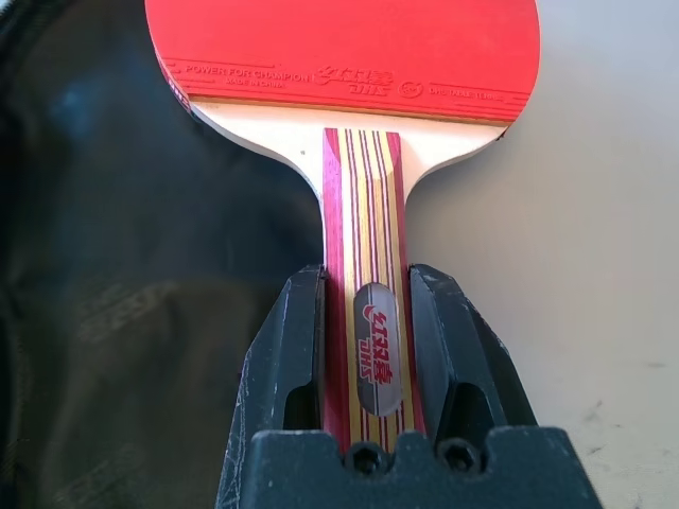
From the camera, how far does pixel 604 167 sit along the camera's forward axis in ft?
0.696

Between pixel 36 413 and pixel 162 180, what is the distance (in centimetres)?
9.7

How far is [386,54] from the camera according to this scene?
143mm

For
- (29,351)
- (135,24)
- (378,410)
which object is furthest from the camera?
(135,24)

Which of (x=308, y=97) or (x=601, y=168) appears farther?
(x=601, y=168)

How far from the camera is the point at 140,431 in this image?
14.5 cm

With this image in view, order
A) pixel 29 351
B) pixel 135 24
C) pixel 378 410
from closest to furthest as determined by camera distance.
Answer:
pixel 378 410 → pixel 29 351 → pixel 135 24

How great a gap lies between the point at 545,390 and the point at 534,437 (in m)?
0.129

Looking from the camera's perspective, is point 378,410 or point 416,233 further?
point 416,233

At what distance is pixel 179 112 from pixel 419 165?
11.6cm

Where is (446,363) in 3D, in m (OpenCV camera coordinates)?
(0.023, 0.022, 0.084)

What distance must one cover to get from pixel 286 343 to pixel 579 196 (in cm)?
18.2

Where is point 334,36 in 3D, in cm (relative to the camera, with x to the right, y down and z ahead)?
(0.0, -7.4, 14.1)

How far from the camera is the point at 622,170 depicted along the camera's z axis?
213mm

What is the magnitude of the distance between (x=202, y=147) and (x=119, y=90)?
4.9cm

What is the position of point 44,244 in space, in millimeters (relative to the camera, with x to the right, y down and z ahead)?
(-113, -4, 162)

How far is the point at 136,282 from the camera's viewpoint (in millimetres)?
162

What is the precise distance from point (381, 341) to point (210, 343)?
7.5cm

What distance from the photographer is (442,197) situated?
0.195 metres

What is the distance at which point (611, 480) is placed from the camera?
0.166 m

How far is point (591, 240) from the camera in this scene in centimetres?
19.8

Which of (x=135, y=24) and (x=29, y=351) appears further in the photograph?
(x=135, y=24)

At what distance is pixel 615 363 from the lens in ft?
0.595
